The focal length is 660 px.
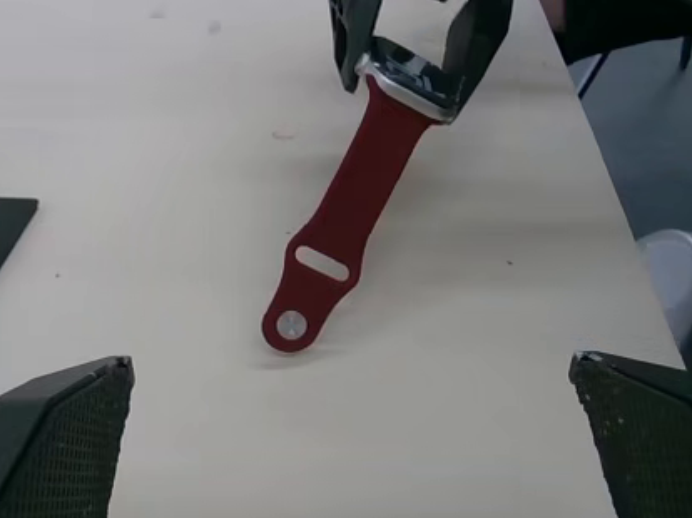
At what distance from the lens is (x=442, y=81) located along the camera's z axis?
24.3 centimetres

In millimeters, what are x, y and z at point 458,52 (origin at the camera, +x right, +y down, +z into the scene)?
(42, -78, 258)

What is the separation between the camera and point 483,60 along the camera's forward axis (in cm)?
25.3

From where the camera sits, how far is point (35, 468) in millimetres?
64

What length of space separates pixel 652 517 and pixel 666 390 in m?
0.02

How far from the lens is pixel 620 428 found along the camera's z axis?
3.53 inches

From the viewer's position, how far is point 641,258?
0.927ft

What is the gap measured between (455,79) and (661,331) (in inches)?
4.78

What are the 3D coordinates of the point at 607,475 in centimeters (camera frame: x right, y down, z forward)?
(3.7, 3.1, 9.3)

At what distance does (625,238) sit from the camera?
29.1cm

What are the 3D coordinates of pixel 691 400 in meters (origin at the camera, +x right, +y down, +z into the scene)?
(0.040, 0.016, 0.076)

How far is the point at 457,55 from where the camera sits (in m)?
0.26

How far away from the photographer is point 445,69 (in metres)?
0.26

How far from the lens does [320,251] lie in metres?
0.25
